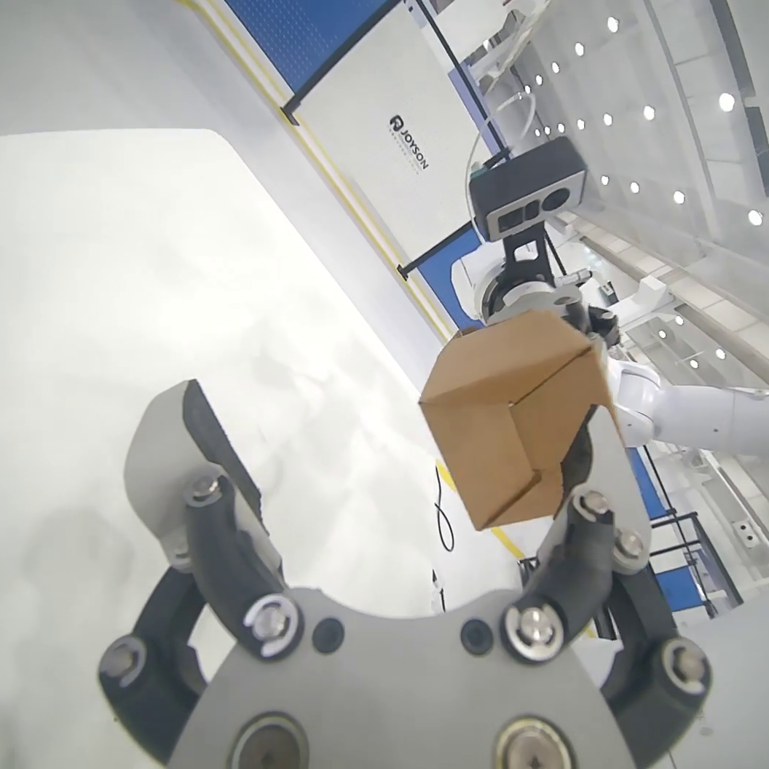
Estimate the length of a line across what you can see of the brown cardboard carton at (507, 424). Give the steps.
True size ≈ 8.1 cm
Opposite edges: (439, 448), (608, 389)
Size in pixels = √((608 - 439)² + (448 - 389)²) = 179 px
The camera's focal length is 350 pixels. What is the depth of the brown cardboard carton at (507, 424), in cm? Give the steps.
Depth = focal length × true size / size in pixels = 350 × 8.1 / 179 = 15.8 cm
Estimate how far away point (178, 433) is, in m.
0.083
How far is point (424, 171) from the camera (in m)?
2.626
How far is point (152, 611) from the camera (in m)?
0.068
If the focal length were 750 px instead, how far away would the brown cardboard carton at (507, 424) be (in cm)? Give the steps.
Depth = focal length × true size / size in pixels = 750 × 8.1 / 179 = 33.9 cm
